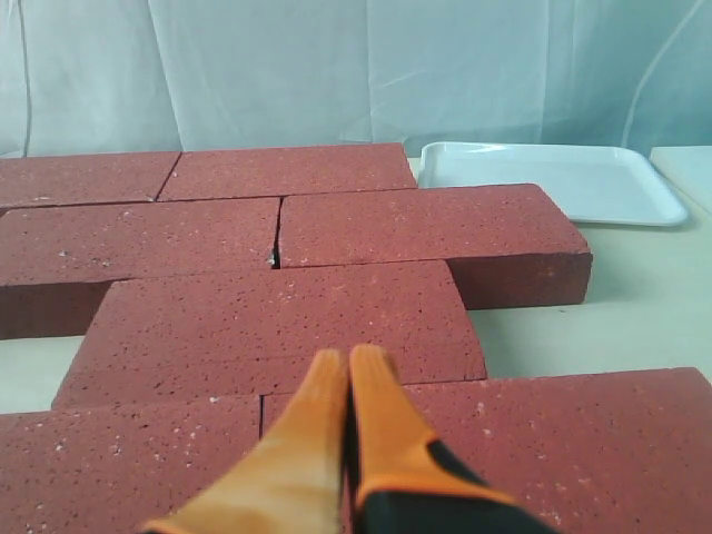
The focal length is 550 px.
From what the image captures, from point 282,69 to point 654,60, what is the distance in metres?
0.458

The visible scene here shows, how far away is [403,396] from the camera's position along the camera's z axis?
95mm

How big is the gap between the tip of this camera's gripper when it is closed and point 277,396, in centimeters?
18.4

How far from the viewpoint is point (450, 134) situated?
28.56 inches

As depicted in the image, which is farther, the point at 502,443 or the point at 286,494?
the point at 502,443

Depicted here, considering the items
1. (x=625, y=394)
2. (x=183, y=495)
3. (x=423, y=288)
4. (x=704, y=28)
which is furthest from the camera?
(x=704, y=28)

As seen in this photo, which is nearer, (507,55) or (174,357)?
(174,357)

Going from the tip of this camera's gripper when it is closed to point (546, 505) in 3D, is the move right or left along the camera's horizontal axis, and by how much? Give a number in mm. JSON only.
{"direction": "right", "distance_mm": 84}

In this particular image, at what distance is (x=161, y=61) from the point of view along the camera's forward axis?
67.7 cm

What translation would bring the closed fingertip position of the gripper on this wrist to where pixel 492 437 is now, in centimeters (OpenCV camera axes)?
(6.8, 6.3, 14.8)

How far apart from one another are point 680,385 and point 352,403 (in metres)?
0.265

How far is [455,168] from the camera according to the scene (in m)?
0.667

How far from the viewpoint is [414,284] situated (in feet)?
1.229

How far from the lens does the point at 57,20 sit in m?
0.652

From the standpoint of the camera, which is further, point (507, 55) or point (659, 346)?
point (507, 55)

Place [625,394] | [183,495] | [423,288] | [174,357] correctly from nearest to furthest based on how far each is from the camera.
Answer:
[183,495], [625,394], [174,357], [423,288]

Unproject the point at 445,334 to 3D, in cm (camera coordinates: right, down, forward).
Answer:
(5.5, 5.5, 33.1)

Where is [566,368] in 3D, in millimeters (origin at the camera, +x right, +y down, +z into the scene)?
(145, 85, 375)

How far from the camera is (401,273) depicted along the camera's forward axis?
38.7 cm

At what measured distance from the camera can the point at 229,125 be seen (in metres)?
0.719

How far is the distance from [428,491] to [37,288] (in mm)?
399

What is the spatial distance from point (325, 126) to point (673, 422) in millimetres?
544

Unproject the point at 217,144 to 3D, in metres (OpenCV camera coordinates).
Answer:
(-0.182, -0.133, 0.732)

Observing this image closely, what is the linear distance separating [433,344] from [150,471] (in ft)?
0.534

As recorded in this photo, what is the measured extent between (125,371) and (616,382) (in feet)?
0.885

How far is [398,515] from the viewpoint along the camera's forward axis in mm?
62

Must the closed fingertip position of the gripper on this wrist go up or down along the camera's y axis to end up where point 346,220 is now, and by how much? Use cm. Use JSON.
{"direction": "up", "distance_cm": 5.1}
